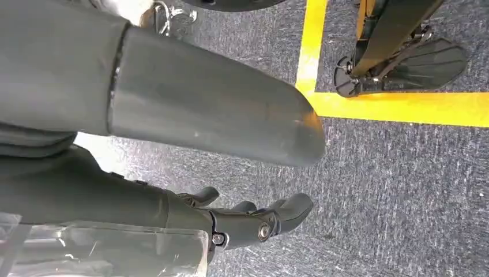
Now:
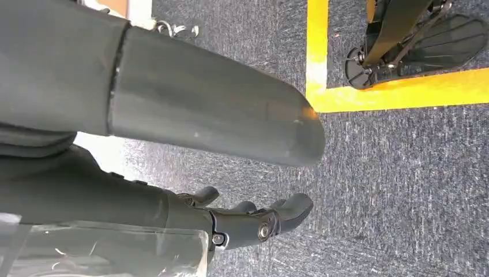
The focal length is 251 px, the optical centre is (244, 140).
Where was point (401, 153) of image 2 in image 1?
[375, 163]
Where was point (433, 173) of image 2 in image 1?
[401, 185]
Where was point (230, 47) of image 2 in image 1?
[226, 37]
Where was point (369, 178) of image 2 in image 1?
[344, 182]
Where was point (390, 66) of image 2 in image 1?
[375, 79]
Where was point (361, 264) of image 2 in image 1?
[327, 260]
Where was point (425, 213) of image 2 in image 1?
[389, 220]
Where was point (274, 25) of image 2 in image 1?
[271, 21]
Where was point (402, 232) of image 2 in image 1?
[367, 235]
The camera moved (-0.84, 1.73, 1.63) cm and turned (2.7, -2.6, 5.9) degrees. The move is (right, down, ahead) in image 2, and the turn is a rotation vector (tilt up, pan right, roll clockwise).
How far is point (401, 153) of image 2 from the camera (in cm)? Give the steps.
Match in image 1: (375, 163)
Lens distortion: small
Without the rotation = (375, 163) rotated by (-2.7, 2.6, -5.9) degrees = (393, 161)
Shift in x = 393 − 401 = -8 px, too small to triangulate
Depth ≈ 52.2 cm
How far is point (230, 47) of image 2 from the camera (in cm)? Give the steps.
Match in image 1: (226, 37)
Lens distortion: small
Without the rotation = (226, 37) rotated by (-2.7, 2.6, -5.9) degrees = (228, 53)
Shift in y = 53 − 47 = 6 px, too small to triangulate
Depth ≈ 89.2 cm
